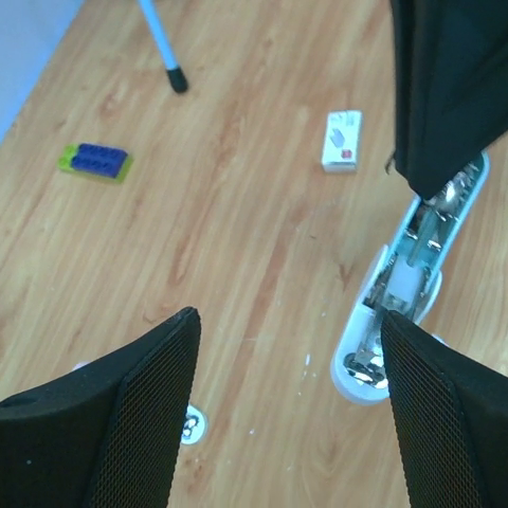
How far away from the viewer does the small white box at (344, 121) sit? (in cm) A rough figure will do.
42

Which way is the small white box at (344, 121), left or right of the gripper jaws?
right

